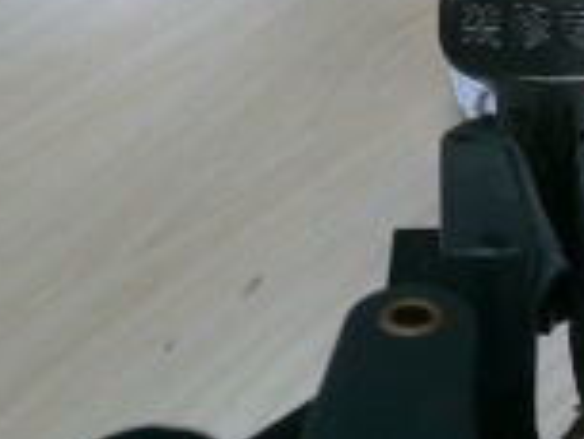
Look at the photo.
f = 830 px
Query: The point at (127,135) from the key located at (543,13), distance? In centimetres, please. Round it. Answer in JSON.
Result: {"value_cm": 24}
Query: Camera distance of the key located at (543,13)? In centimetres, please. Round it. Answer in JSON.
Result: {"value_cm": 10}
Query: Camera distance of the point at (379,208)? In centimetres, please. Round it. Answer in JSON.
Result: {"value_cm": 29}
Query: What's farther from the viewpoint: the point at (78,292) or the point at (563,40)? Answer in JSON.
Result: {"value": "point at (78,292)"}
